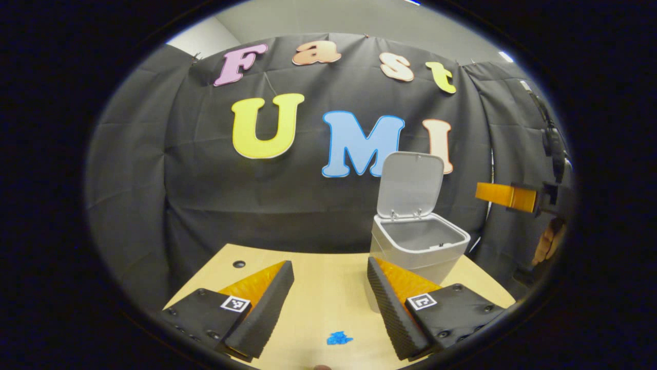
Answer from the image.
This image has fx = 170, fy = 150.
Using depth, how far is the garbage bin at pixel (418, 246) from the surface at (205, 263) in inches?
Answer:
About 44.9 in
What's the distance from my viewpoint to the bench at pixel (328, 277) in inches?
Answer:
About 20.6 in
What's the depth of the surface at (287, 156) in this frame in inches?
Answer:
About 26.2 in
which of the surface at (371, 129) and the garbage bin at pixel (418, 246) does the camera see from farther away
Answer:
The surface at (371, 129)
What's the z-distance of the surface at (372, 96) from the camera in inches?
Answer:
About 24.3 in
